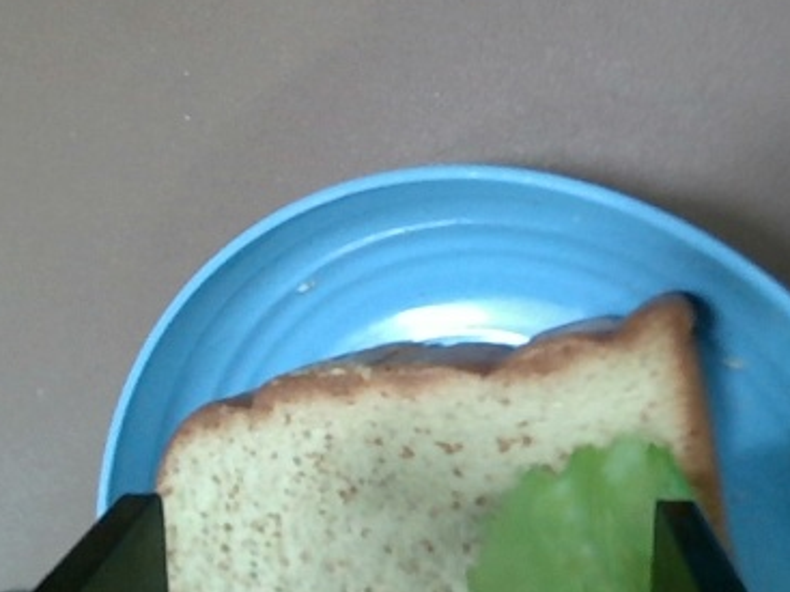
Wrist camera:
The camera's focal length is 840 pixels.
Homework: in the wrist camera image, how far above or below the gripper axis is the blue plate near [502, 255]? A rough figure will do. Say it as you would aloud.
Up: five centimetres.
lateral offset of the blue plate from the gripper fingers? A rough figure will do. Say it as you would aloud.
Right: two centimetres.
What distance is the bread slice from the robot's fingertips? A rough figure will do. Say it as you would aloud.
Three centimetres.
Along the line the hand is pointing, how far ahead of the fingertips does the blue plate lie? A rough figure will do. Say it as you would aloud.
Three centimetres.
